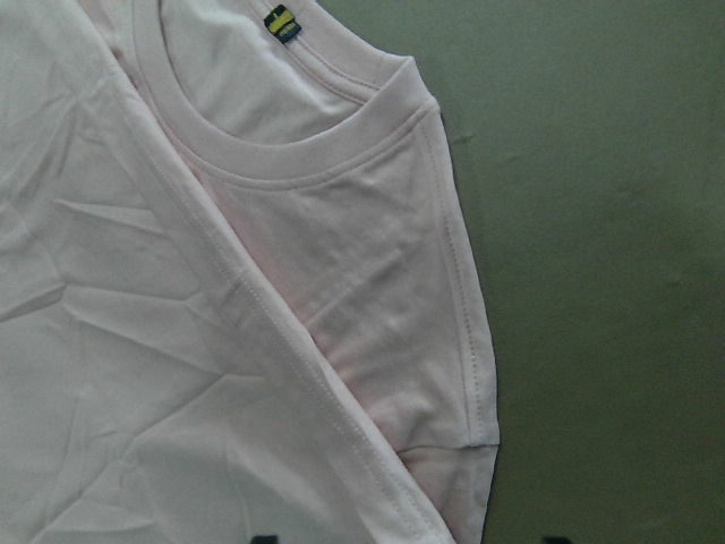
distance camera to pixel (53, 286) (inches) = 10.8
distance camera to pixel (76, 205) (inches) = 10.7
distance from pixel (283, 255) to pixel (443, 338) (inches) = 3.1
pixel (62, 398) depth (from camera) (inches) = 10.6
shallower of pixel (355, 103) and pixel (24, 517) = pixel (355, 103)
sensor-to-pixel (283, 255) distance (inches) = 9.1
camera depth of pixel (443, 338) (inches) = 8.1
